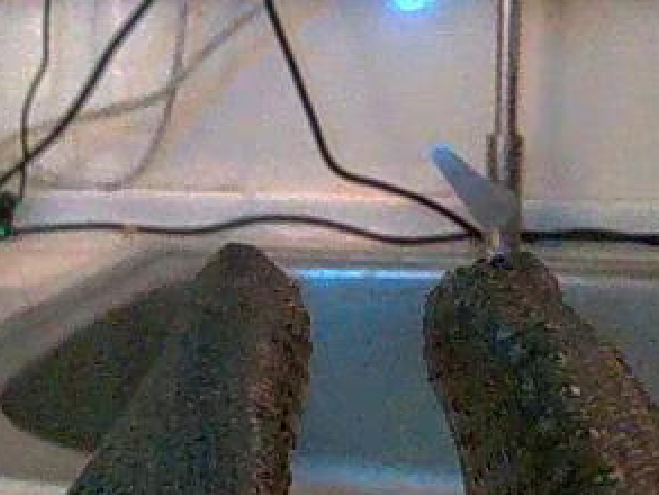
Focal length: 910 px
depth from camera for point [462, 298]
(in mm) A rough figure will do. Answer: 94
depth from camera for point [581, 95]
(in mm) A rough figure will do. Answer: 680
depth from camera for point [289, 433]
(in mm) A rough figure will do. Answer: 78
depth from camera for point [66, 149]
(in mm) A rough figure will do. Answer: 739
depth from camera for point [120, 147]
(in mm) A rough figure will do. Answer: 735
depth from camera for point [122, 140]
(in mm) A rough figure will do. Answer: 732
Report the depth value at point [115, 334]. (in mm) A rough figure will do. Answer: 527
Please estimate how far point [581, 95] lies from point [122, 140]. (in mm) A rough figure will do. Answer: 366
